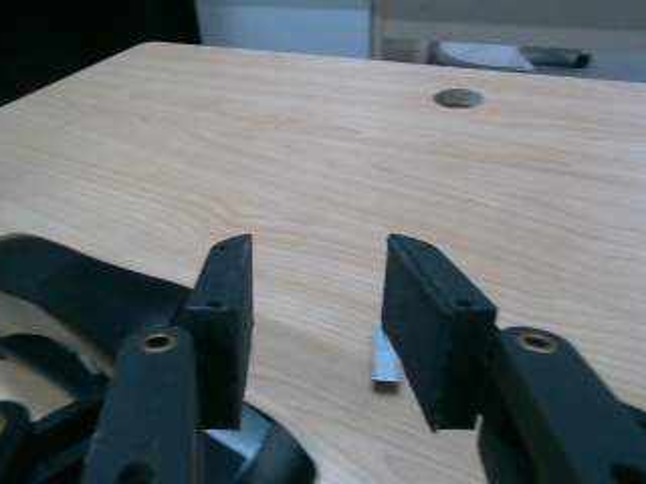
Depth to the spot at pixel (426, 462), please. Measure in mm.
roughly 196mm
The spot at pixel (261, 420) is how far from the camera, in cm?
roughly 19.8cm
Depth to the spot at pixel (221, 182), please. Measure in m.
roughly 0.377m
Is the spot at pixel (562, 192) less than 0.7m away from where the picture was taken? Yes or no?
yes
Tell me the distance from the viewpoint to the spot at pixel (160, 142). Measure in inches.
roughly 17.4in
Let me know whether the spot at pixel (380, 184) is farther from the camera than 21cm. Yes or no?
yes
